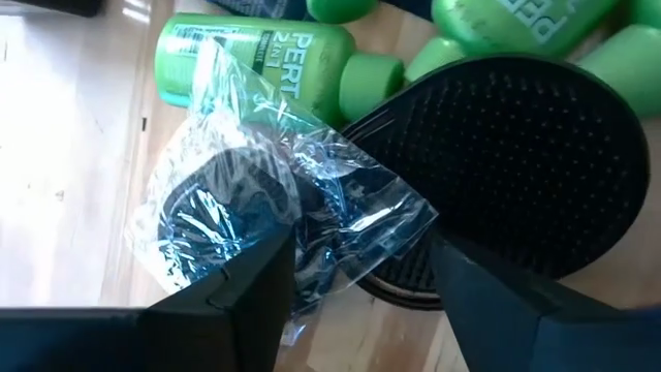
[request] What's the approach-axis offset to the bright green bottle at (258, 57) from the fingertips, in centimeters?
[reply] 3.1
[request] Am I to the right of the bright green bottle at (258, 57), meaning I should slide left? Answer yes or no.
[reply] Yes.
